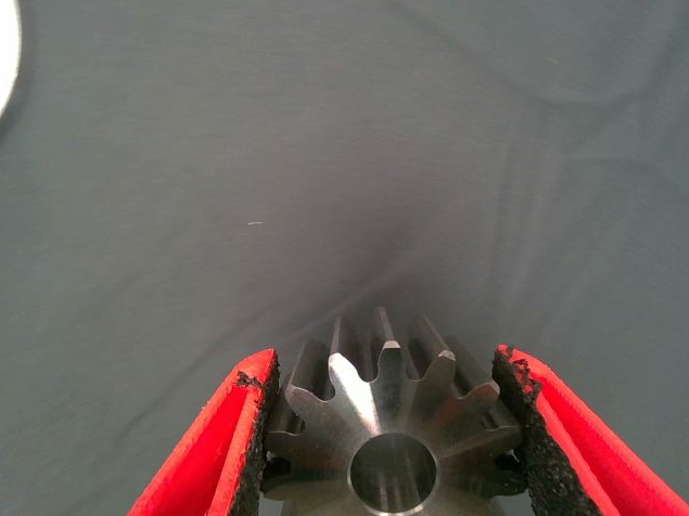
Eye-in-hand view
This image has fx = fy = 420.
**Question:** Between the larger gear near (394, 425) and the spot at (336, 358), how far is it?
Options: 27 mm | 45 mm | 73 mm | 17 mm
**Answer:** 17 mm

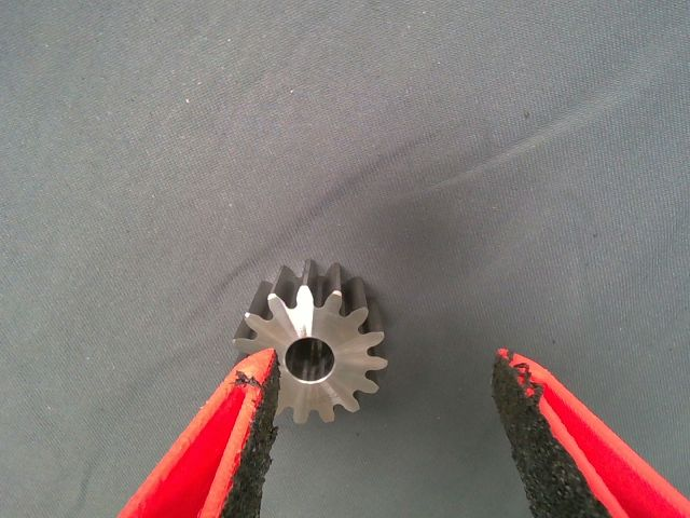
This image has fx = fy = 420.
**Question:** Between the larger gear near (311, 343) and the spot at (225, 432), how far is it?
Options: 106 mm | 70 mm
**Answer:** 70 mm

